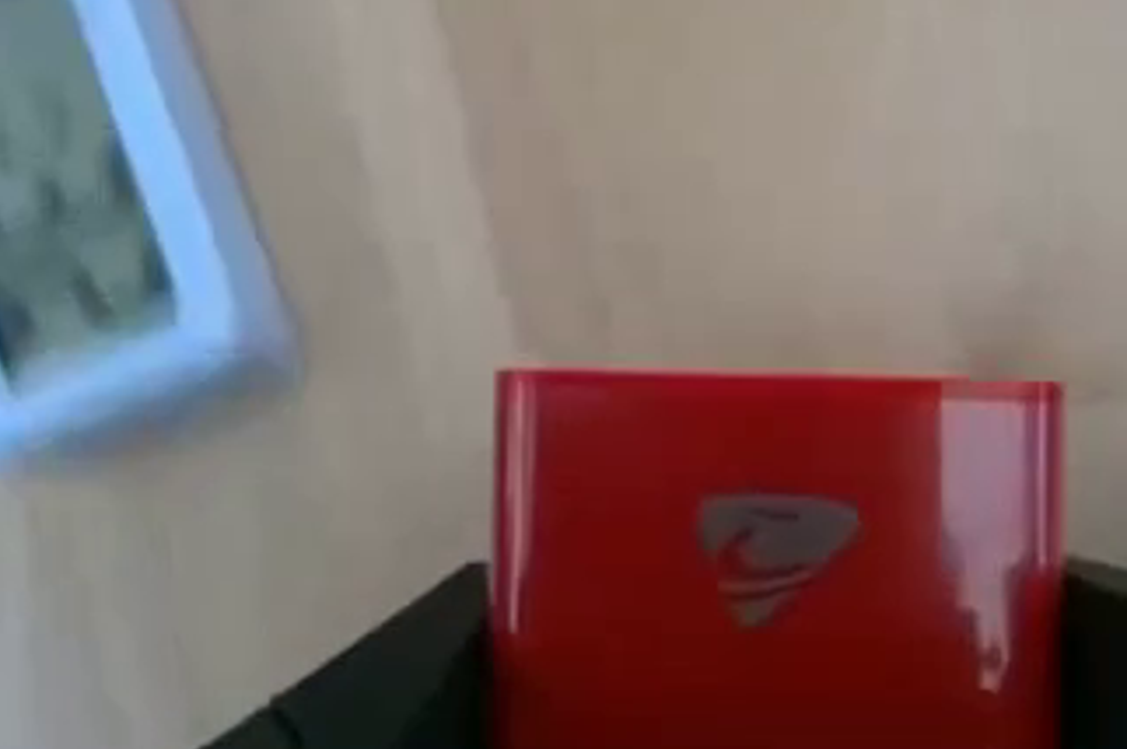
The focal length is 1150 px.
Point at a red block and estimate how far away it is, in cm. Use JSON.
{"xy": [775, 579], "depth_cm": 8.3}
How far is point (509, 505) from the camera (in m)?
0.09
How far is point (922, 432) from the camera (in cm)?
8.4
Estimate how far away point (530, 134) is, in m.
0.13
